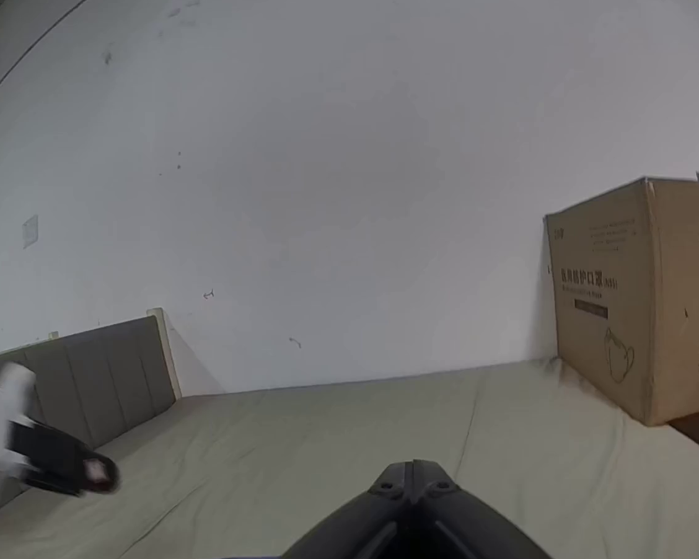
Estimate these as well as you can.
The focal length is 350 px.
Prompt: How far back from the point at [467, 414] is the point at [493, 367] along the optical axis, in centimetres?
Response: ~31.9 centimetres.

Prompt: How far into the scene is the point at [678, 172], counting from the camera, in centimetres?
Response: ~92.9 centimetres.

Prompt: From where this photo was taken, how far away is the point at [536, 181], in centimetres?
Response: ~106.8 centimetres.

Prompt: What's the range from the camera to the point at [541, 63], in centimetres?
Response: ~104.2 centimetres.

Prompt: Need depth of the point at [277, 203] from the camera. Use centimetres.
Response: ~126.1 centimetres.

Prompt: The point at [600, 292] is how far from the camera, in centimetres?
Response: ~71.2 centimetres.

